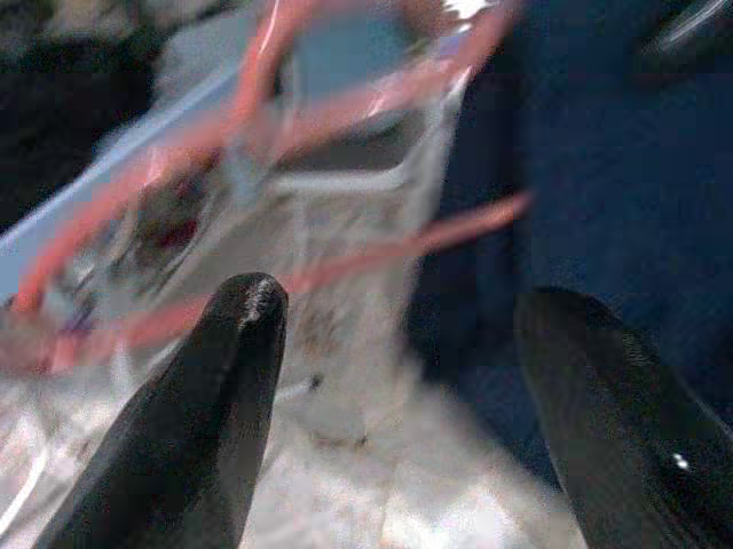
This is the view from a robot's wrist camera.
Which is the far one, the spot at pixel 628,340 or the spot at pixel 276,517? spot at pixel 276,517
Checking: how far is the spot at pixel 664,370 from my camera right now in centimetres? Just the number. 6.7
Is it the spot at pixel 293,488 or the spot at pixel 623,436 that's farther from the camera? spot at pixel 293,488
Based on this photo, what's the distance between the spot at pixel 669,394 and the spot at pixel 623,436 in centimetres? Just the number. 0.9
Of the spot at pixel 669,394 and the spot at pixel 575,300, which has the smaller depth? spot at pixel 669,394
